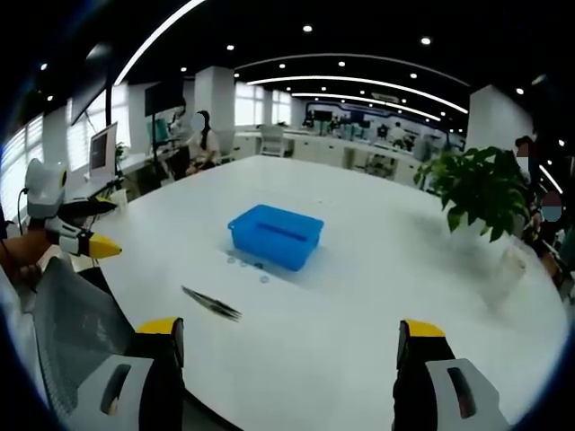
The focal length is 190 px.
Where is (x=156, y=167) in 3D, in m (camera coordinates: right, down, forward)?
(-1.427, -0.687, 1.593)

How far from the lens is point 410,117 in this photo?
410.7cm

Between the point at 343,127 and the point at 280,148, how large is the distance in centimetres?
301.7

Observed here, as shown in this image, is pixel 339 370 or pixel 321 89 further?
pixel 321 89

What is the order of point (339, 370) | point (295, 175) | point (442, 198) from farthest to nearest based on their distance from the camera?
point (295, 175)
point (442, 198)
point (339, 370)

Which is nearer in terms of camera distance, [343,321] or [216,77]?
[343,321]

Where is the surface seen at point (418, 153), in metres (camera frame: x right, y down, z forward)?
(2.092, -1.277, 2.387)

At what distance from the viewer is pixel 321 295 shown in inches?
11.66

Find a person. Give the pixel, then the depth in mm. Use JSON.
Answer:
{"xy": [205, 135], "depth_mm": 1840}

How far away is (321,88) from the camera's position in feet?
15.80

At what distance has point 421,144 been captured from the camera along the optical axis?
2271mm

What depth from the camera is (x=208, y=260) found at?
1.144 feet

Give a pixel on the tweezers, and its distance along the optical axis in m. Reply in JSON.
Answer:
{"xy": [211, 304], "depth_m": 0.264}

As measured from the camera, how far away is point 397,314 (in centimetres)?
25.7

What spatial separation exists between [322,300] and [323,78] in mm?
5272

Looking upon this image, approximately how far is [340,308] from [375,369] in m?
0.12

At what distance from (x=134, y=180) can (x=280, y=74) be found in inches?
177.71

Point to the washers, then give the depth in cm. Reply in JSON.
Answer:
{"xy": [243, 263], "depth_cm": 35.0}

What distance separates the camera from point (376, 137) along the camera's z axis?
456.8 centimetres

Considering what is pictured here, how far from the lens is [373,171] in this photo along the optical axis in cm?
387.0
